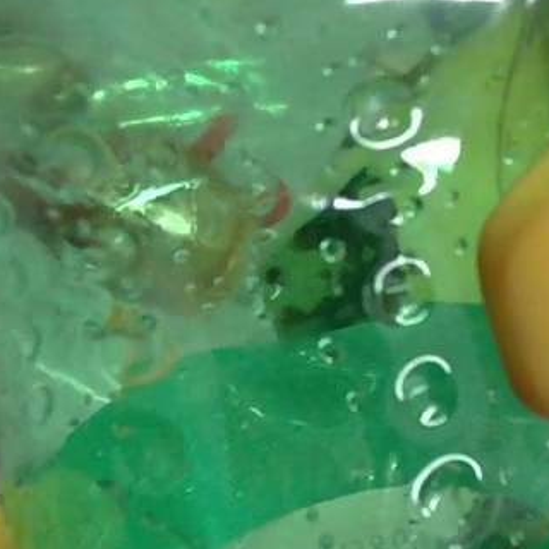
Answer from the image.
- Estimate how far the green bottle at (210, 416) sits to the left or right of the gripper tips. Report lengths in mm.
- Left 17mm
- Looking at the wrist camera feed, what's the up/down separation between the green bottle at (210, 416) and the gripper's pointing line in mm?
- Up 26mm
